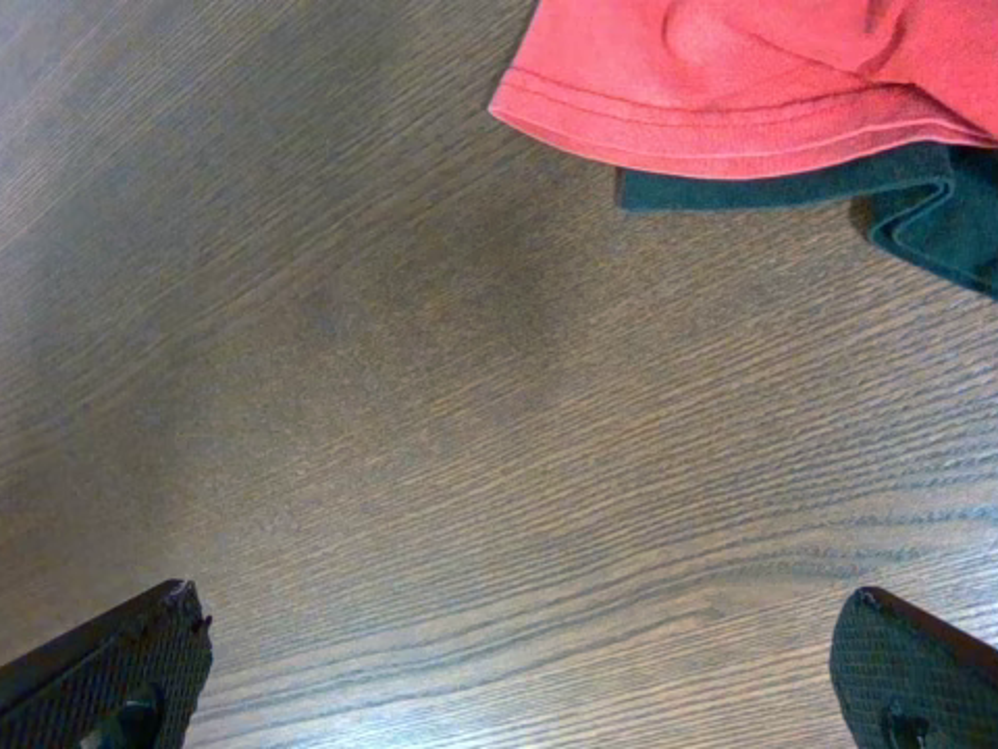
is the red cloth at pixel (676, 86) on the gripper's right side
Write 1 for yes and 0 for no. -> 1
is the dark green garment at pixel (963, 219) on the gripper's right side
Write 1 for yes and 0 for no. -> 1
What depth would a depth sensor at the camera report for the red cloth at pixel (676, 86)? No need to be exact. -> ~8 inches
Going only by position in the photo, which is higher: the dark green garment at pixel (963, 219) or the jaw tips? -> the dark green garment at pixel (963, 219)
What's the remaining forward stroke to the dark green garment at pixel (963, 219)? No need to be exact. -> ~5 inches
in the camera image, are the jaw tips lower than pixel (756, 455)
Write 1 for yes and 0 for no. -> 1
